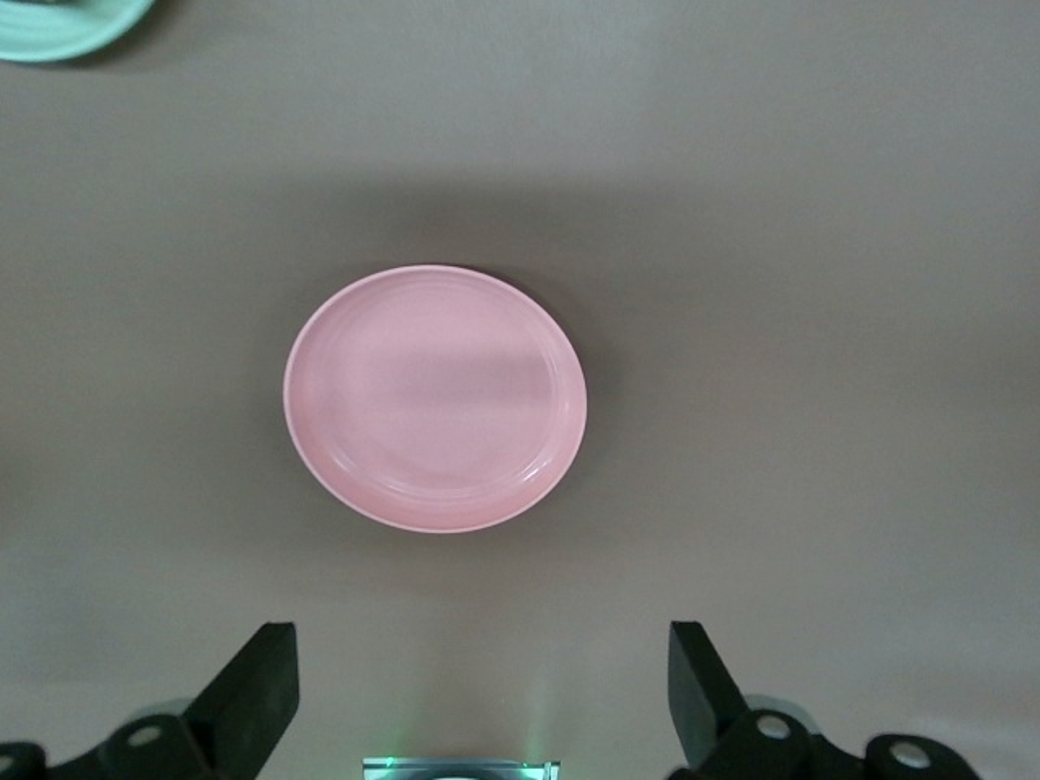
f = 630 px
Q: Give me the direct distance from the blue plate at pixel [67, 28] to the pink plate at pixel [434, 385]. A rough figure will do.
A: approximately 28 cm
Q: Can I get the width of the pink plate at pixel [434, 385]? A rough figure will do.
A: approximately 20 cm
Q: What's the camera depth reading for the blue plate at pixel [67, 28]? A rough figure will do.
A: approximately 33 cm
